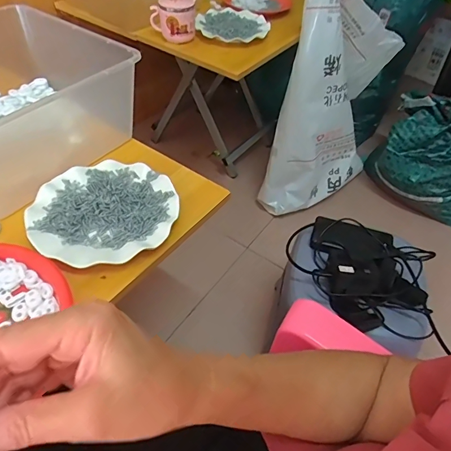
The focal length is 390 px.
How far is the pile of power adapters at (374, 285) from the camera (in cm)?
72.1
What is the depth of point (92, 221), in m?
0.511
